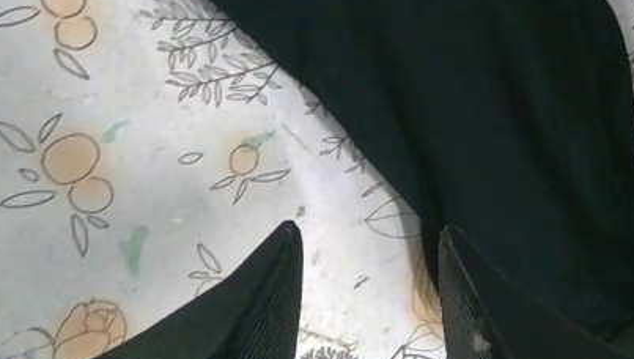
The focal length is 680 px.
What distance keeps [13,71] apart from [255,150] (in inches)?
2.40

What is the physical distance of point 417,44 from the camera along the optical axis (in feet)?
0.657

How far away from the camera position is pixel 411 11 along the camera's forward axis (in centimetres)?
19.8

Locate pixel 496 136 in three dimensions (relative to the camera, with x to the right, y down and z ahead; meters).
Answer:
(0.059, -0.014, 0.218)

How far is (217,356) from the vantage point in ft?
0.265

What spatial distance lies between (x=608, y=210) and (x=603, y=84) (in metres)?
0.047

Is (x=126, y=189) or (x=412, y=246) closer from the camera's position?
(x=126, y=189)

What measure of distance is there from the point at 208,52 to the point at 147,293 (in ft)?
0.206

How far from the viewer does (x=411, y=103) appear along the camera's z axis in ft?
0.660

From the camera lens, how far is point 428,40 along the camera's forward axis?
0.202m

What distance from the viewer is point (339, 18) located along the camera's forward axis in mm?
187

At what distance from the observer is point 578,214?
237 millimetres

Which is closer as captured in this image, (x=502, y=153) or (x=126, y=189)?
(x=126, y=189)

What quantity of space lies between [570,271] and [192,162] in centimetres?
14.3

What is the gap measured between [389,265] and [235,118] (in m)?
0.069

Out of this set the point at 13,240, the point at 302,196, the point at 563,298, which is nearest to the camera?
the point at 13,240

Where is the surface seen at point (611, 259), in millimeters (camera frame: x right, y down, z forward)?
(110, 30, 245)

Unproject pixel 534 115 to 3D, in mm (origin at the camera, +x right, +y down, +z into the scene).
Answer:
(73, -21, 221)

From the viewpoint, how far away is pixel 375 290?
21.1 cm

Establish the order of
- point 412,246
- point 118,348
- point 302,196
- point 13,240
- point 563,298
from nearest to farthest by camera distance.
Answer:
point 118,348 < point 13,240 < point 302,196 < point 412,246 < point 563,298

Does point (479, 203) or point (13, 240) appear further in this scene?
point (479, 203)

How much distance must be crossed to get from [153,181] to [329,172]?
0.050m

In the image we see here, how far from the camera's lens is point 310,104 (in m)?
0.191
